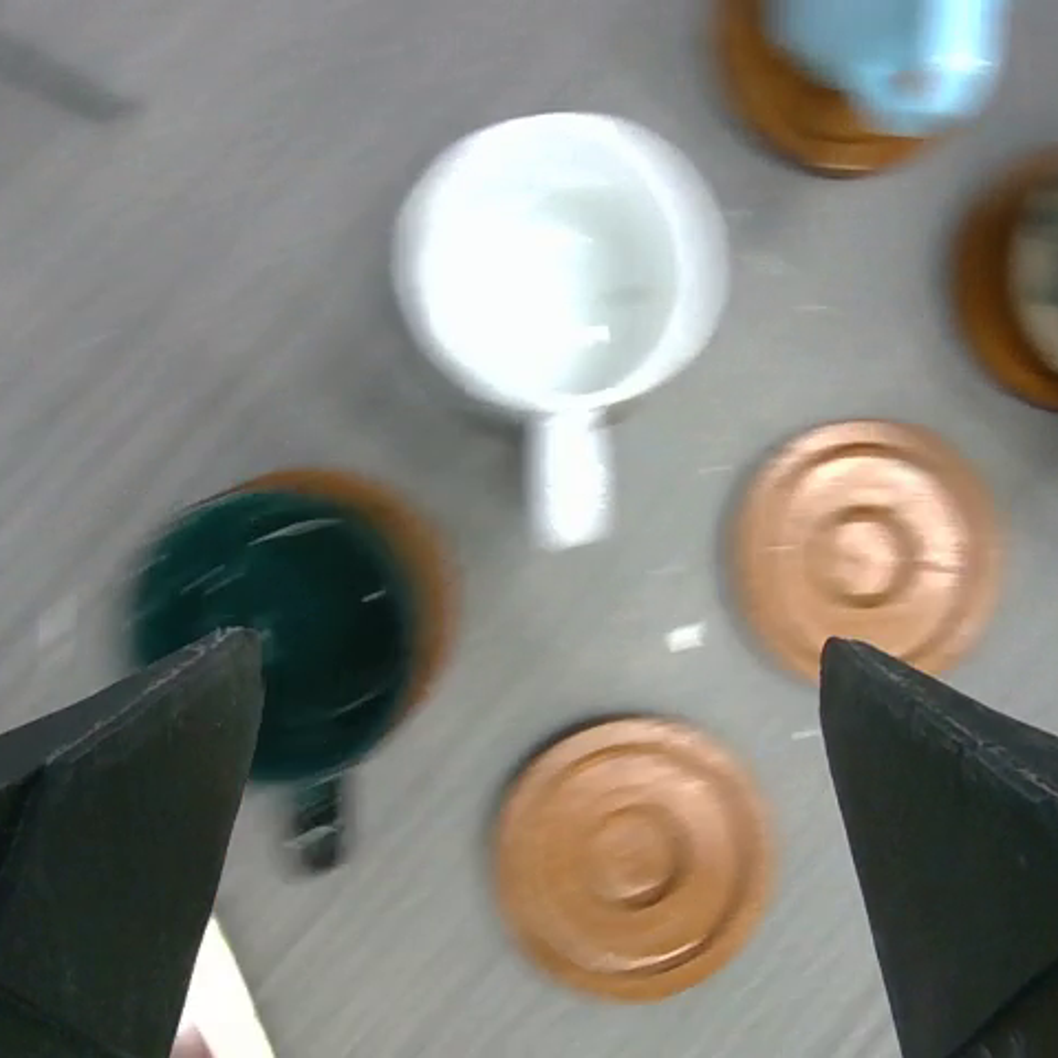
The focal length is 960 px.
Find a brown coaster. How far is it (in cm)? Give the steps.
Pixel: (633, 849)
Edge pixels: (632, 719), (632, 999)
Span in the image = 999 - 719 = 280 px
True span ≈ 10.9 cm
Depth = focal length · true span / span in the image = 960 · 10.9 / 280 = 37.4 cm
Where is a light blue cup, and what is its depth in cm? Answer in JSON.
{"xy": [907, 54], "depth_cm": 30.2}
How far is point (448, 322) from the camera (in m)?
0.277
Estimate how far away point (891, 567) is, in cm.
38.2
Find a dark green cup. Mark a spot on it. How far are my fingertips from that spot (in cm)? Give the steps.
Where the fingertips would meet: pixel (536, 649), depth ≈ 14.9 cm
Dark green cup: pixel (270, 563), depth ≈ 32.1 cm
Forward = object depth - fingertip depth = 32.1 - 14.9 = 17.2 cm
Right of the fingertips ≈ -9.3 cm
Down from the fingertips ≈ -0.9 cm
Total distance = √(forward² + right² + down²) = √(17.2² + (-9.3)² + (-0.9)²) = 19.6 cm
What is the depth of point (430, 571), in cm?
36.8
